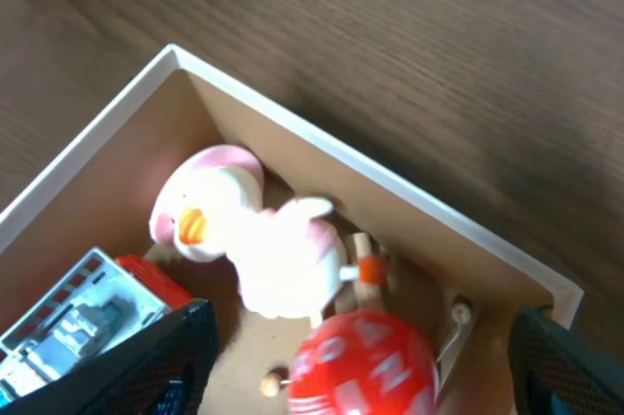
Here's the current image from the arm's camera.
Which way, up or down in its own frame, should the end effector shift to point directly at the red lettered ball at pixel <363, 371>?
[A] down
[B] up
A
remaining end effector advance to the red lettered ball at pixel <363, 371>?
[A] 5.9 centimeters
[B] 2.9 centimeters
B
